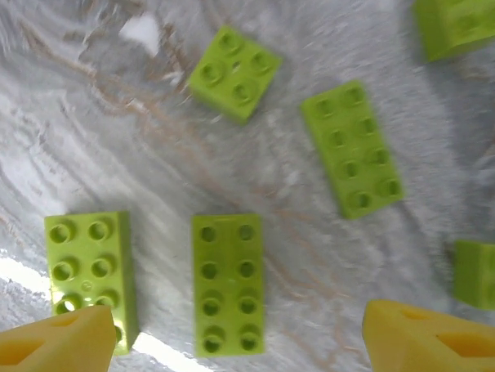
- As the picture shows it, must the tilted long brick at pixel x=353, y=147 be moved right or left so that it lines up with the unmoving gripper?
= left
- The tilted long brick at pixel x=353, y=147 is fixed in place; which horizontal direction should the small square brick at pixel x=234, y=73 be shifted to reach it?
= right
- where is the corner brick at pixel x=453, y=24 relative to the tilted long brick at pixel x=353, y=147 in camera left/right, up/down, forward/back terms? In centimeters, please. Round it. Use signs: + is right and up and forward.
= 5, 6, -1
